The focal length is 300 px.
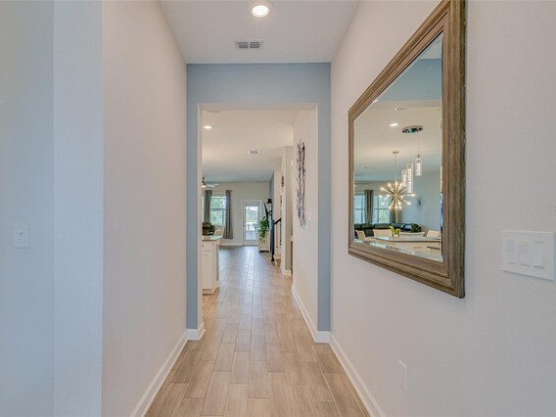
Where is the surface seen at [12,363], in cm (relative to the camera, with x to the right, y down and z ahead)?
(-129, 75, 143)

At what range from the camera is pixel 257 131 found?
16.4 ft

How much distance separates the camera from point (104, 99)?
1.33m

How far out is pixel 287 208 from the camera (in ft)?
20.5

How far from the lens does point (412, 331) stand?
4.57 ft

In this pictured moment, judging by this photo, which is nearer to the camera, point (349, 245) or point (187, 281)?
point (349, 245)

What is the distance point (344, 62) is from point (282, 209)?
417 centimetres

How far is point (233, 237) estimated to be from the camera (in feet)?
42.3

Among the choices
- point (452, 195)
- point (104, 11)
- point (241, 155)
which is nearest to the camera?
point (452, 195)

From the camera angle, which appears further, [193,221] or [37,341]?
[193,221]

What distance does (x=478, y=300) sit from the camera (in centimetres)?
98

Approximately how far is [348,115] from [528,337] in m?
1.79

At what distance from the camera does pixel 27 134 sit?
4.66 ft

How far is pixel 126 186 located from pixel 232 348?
1847mm

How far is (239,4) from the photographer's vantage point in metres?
2.11

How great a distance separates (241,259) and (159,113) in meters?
6.73

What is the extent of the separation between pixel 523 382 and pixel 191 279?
258 centimetres

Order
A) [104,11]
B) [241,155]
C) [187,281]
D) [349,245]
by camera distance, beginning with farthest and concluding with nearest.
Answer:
[241,155], [187,281], [349,245], [104,11]

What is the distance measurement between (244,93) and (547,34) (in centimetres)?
249

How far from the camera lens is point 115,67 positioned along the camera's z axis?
4.70 ft

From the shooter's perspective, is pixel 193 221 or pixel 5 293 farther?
pixel 193 221

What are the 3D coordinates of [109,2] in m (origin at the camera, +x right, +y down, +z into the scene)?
(-0.78, -0.95, 1.37)

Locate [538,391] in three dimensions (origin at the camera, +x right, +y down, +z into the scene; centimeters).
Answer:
(65, 46, 79)
